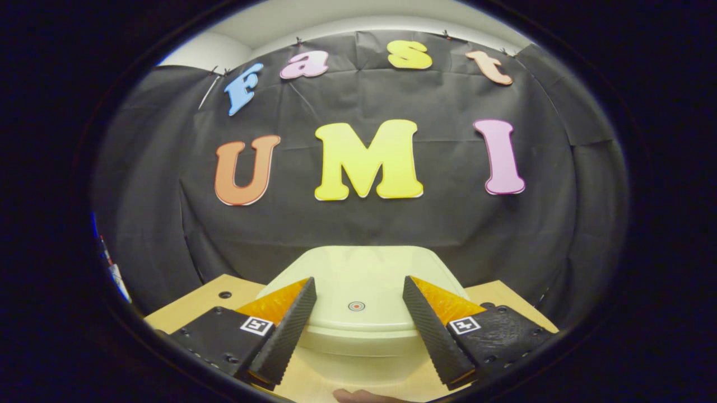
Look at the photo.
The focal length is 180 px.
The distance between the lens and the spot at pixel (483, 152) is 45.9 cm.
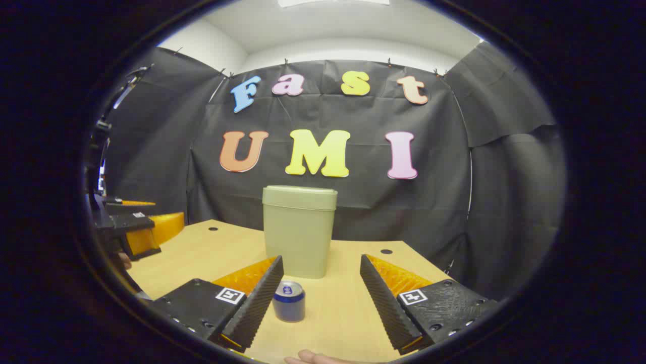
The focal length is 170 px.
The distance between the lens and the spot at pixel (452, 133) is 70.5 cm.
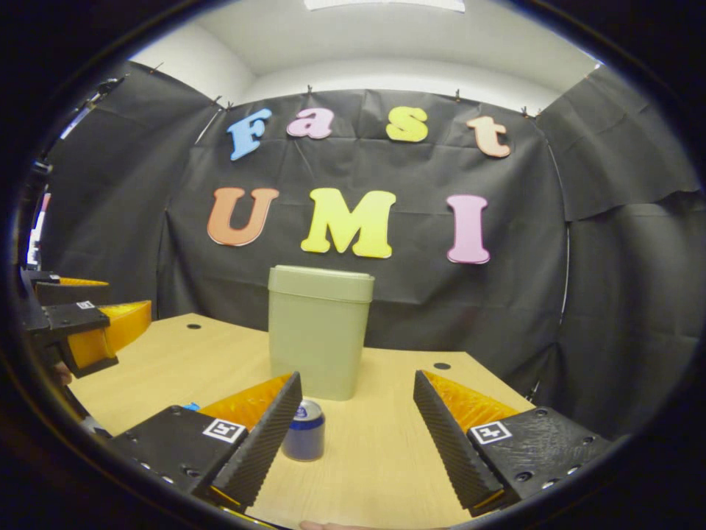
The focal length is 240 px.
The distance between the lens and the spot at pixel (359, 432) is 30.7 cm.
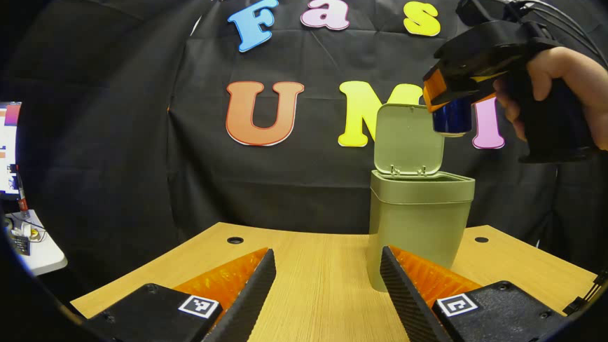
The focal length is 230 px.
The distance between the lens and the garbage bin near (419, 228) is 32.3 cm.
